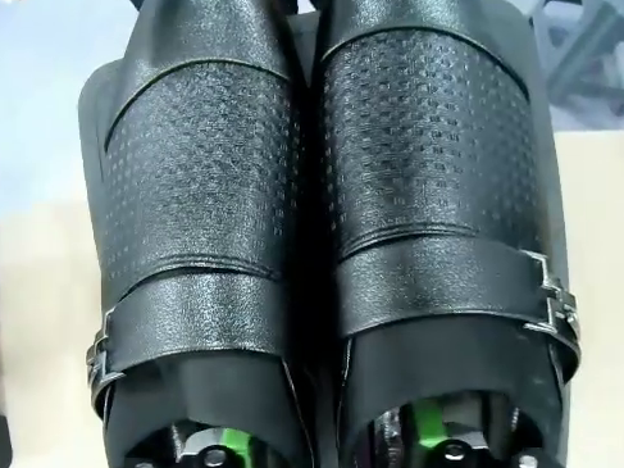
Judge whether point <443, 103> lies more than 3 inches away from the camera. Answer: Yes
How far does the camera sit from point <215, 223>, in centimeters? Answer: ~12.5 centimeters
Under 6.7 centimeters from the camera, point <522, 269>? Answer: No
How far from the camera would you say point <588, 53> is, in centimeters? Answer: ~92.9 centimeters
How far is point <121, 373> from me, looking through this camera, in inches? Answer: ~4.6 inches
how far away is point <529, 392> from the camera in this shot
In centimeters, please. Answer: ~10.0 centimeters
